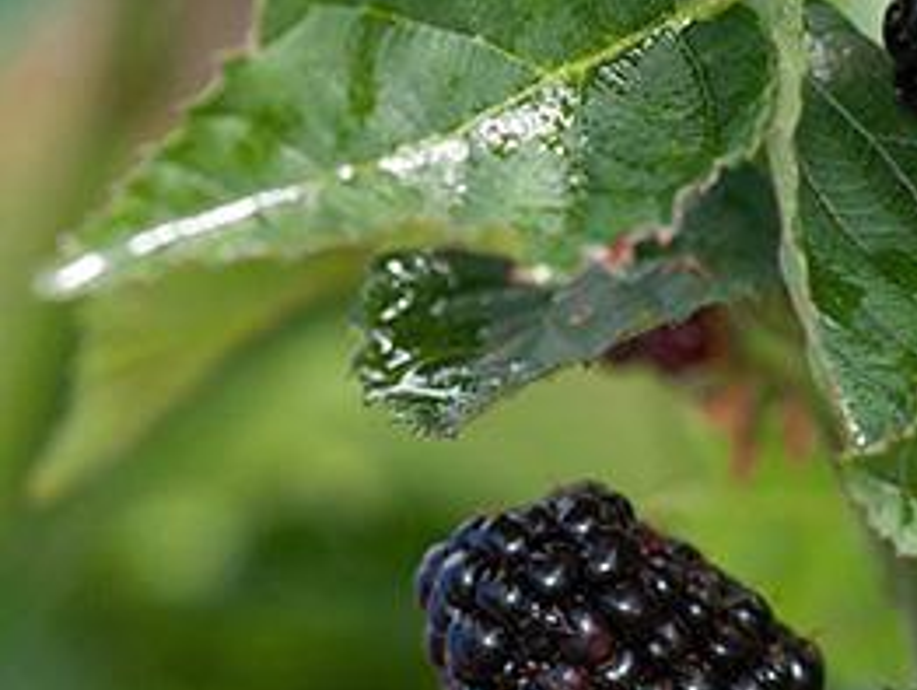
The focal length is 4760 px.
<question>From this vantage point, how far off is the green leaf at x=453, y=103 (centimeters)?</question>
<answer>26.5 cm</answer>
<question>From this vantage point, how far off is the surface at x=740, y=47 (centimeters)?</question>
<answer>27.7 cm</answer>
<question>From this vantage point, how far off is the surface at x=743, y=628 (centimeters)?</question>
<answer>29.3 cm</answer>
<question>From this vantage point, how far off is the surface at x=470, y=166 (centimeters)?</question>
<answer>26.3 cm</answer>
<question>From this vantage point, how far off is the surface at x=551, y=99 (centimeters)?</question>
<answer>26.9 cm</answer>
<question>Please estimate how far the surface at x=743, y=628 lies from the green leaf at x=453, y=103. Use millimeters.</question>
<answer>46 mm</answer>
